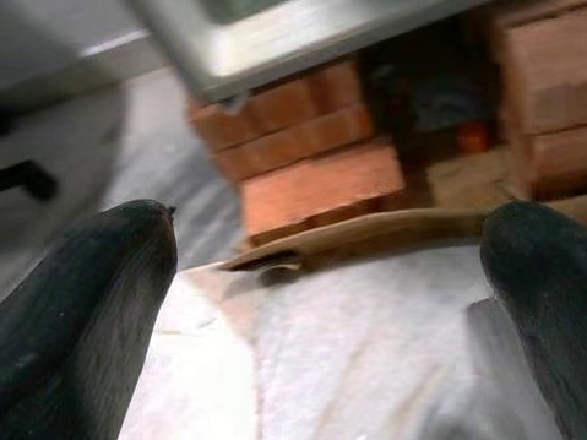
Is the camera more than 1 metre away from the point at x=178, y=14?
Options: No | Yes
No

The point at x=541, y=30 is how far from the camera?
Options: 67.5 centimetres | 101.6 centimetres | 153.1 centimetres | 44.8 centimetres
44.8 centimetres

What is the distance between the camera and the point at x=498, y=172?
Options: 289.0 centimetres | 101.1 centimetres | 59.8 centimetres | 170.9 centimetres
59.8 centimetres

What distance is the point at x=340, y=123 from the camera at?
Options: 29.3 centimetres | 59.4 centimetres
59.4 centimetres

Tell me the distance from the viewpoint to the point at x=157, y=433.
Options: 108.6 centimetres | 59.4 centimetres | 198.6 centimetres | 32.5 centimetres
59.4 centimetres

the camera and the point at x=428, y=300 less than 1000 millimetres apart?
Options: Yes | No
Yes

